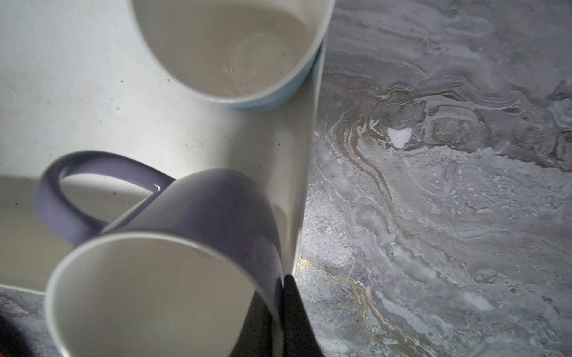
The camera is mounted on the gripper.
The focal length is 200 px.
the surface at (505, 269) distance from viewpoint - 19.5 centimetres
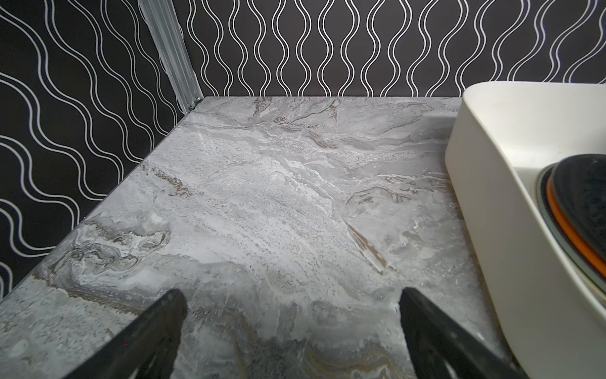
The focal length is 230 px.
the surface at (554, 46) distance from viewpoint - 36.2 centimetres
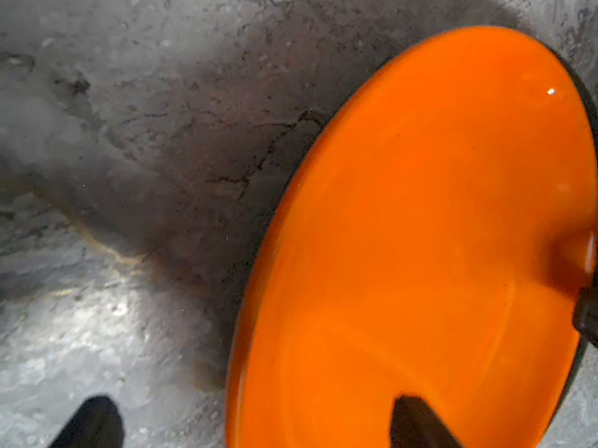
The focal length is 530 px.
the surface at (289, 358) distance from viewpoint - 15.6 centimetres
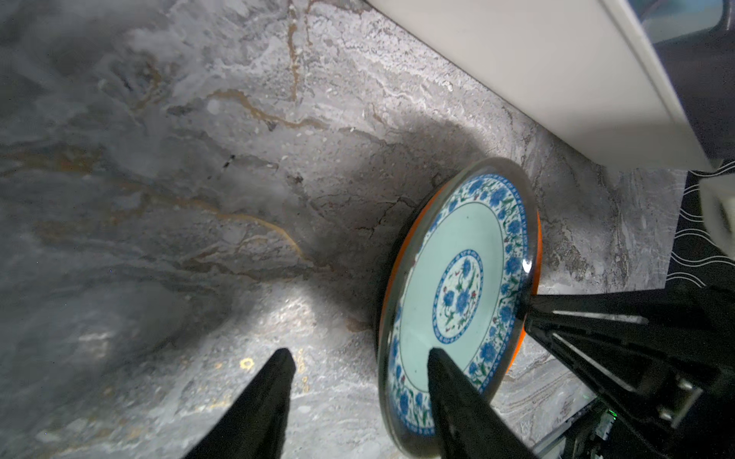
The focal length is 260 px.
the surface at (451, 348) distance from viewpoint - 18.1 centimetres
